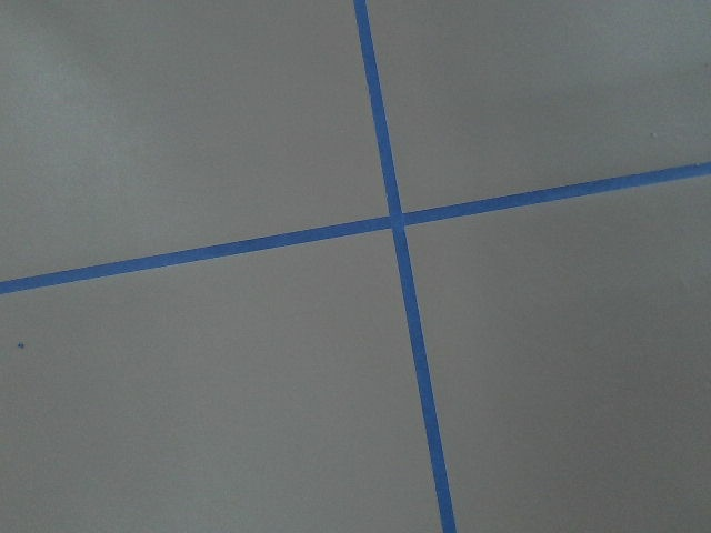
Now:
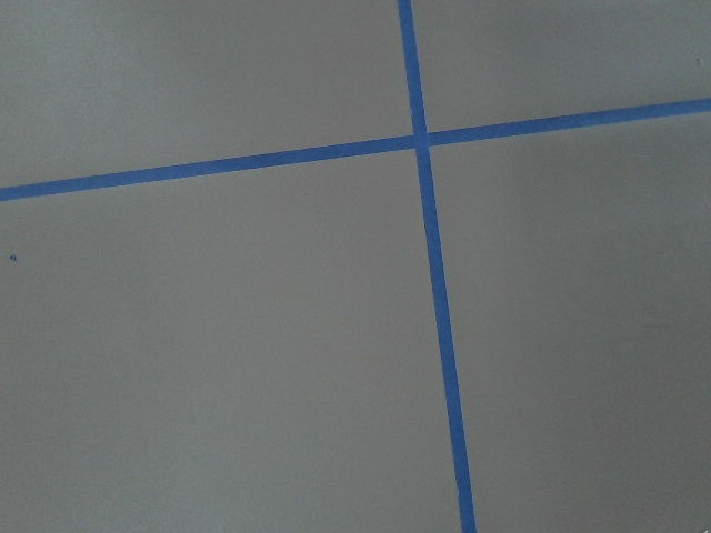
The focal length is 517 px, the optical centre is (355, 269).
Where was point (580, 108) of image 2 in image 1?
[544, 184]
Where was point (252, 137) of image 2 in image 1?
[239, 223]
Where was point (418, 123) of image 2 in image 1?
[393, 204]
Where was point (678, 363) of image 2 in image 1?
[651, 423]
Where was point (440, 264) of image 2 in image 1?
[420, 337]
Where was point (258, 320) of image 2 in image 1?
[250, 397]
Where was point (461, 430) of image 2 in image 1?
[448, 496]
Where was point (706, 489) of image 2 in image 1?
out of view
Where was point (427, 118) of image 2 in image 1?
[401, 199]
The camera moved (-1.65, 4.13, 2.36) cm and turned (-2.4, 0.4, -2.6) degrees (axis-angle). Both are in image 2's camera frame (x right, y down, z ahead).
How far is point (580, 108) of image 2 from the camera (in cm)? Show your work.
Match in image 1: (544, 184)
Lens distortion: small
With the camera's turn undone = (544, 184) rotated by (2.4, -0.4, 2.6) degrees = (545, 171)
Shift in y = 171 - 108 = 63 px
Pixels from centre = 171 - 269 = -98 px
Depth = (focal length × move down - pixels from centre × move ahead) / shift = (517 × 4.13 - (-98) × 2.36) / 63 = (2135.21 - (-231.28)) / 63 = 2366.49 / 63 = 37.6 cm
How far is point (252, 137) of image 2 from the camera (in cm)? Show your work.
Match in image 1: (239, 223)
Lens distortion: small
With the camera's turn undone = (239, 223) rotated by (2.4, -0.4, 2.6) degrees = (237, 196)
Shift in y = 196 - 137 = 59 px
Pixels from centre = 196 - 269 = -73 px
Depth = (focal length × move down - pixels from centre × move ahead) / shift = (517 × 4.13 - (-73) × 2.36) / 59 = (2135.21 - (-172.28)) / 59 = 2307.49 / 59 = 39.1 cm
